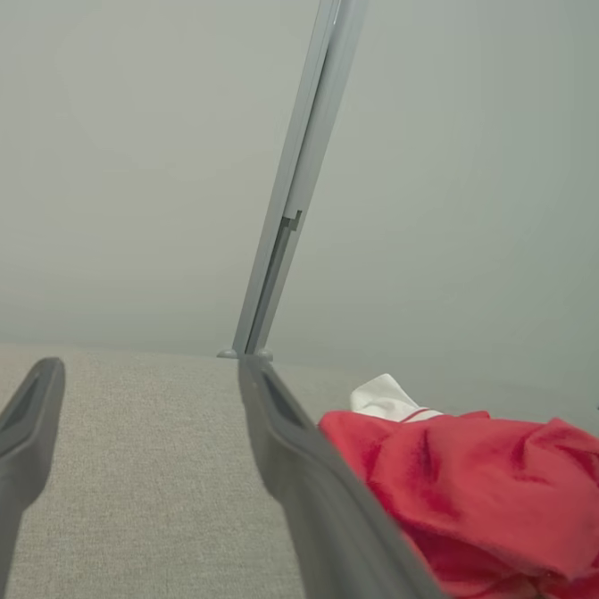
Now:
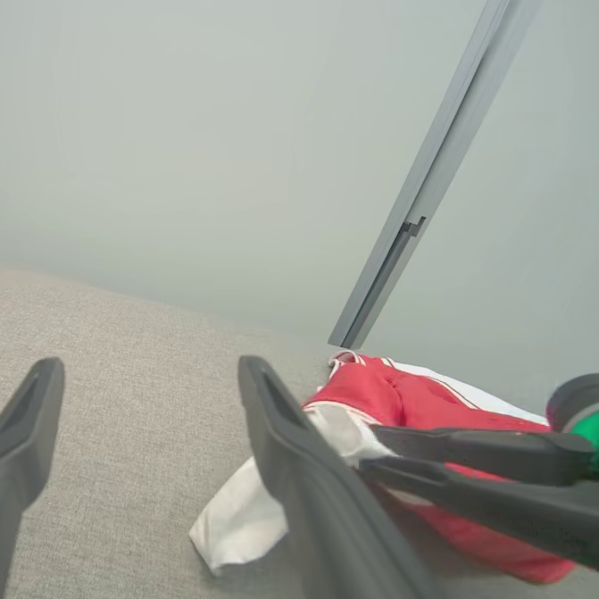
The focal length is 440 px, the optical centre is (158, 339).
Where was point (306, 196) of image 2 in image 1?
[182, 205]
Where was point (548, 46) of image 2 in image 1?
[386, 32]
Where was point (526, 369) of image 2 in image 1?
[418, 339]
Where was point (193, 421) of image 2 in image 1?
[58, 507]
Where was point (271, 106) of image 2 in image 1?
[129, 117]
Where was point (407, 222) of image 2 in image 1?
[285, 217]
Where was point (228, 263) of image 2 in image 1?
[115, 285]
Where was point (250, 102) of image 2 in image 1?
[105, 114]
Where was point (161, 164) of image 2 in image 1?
[22, 190]
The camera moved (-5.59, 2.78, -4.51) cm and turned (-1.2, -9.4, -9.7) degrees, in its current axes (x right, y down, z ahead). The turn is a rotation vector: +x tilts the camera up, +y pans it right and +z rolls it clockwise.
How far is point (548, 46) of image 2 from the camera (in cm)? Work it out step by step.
Same point in image 1: (386, 32)
Lens distortion: too large to triangulate
Estimated depth: about 59.5 cm
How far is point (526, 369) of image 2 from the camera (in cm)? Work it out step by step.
Same point in image 1: (418, 339)
Lens distortion: too large to triangulate
Estimated depth: about 83.8 cm
